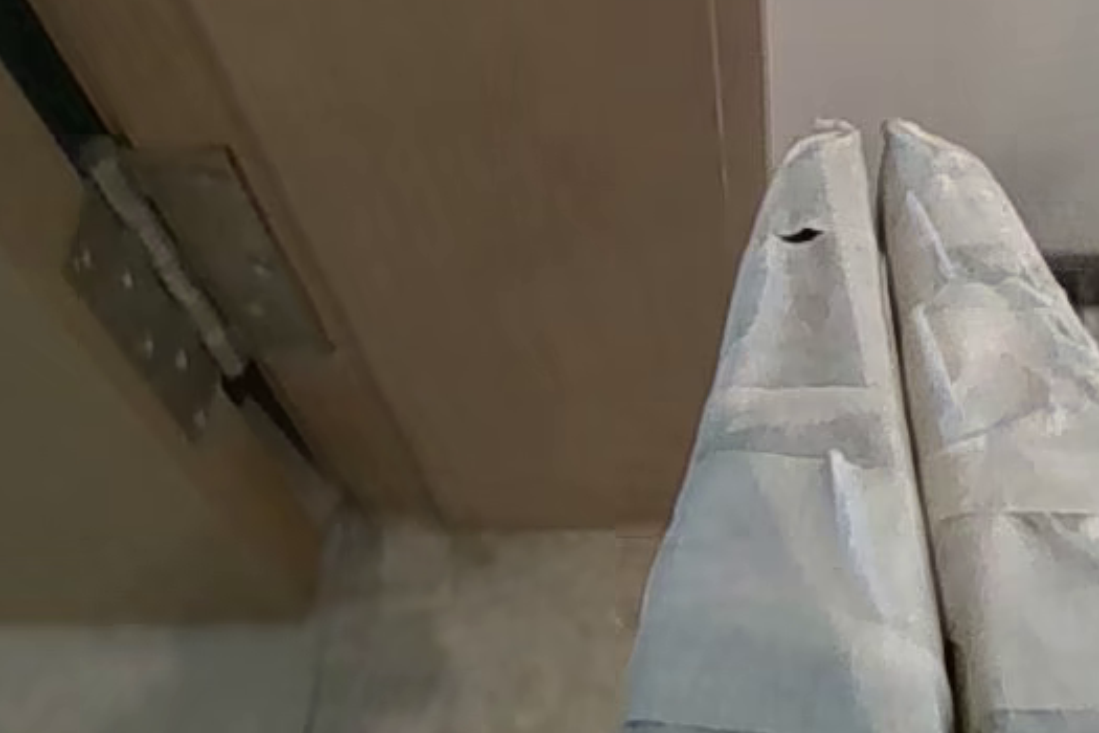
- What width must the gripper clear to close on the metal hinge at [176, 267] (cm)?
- 7.3 cm
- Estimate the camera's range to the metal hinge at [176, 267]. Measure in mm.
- 588 mm
